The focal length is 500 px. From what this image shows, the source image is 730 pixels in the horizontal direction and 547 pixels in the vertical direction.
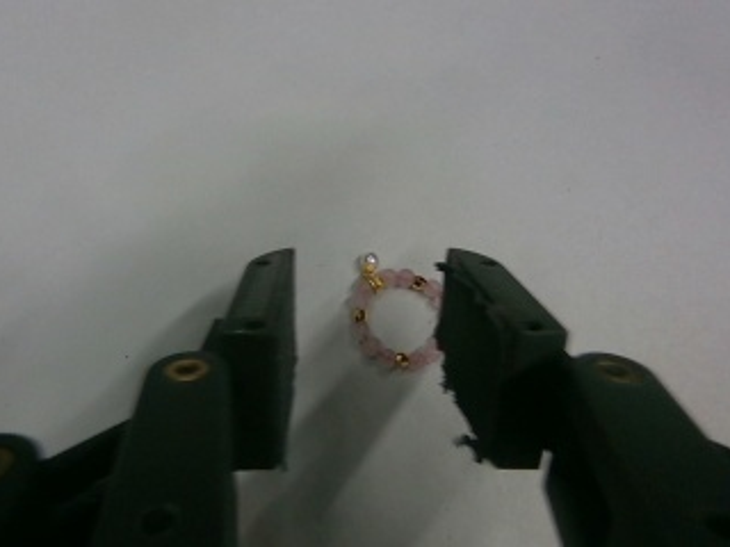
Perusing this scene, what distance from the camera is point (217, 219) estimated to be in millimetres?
127

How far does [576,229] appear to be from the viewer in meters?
0.148

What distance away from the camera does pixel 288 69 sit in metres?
0.152

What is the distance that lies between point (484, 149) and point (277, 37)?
0.246 feet

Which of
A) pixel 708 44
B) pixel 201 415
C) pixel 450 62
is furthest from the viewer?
pixel 708 44

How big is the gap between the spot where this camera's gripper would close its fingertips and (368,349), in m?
0.013

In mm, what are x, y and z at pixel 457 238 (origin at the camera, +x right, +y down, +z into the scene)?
(25, -10, 139)

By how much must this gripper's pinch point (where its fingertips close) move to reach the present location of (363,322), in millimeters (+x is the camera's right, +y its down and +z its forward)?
(-1, 5, 10)

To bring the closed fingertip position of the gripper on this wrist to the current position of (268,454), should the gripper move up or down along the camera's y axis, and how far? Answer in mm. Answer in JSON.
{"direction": "down", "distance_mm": 21}

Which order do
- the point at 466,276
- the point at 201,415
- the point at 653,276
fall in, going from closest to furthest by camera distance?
1. the point at 201,415
2. the point at 466,276
3. the point at 653,276

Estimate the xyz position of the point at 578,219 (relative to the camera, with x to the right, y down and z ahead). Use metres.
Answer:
(0.061, -0.016, 0.149)

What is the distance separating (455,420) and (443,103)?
97 millimetres

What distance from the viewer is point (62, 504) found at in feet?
0.188

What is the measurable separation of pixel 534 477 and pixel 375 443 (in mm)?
38

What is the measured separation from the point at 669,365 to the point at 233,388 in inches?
4.61

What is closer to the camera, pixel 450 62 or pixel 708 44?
pixel 450 62

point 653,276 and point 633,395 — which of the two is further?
point 653,276

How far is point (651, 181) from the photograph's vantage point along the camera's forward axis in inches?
6.31

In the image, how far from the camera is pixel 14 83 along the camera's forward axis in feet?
0.434

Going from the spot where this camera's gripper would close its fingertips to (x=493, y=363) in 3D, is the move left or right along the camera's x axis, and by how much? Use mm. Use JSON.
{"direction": "right", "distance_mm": 20}

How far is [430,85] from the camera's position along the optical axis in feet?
0.526

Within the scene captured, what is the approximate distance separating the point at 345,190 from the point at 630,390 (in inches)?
3.52

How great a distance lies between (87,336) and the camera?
109 mm

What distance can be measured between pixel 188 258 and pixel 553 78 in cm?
13.4

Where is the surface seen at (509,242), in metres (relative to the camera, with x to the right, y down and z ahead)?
(0.040, -0.009, 0.141)

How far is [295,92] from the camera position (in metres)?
0.149

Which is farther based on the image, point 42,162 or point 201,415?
point 42,162
